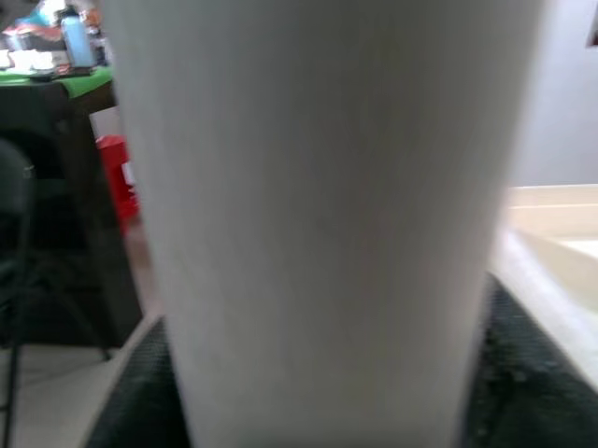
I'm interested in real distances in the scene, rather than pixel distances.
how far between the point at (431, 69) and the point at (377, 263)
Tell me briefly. Close to 0.025 m.
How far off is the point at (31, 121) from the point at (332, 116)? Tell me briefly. Estimated: 1.014 m.
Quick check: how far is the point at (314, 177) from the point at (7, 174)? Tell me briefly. Around 0.972 m, point to point.
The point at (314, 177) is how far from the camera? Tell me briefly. Estimated at 0.047 m.
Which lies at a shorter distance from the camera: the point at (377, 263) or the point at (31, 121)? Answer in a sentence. The point at (377, 263) sits closer.
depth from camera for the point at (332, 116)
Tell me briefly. Depth: 0.045 m.
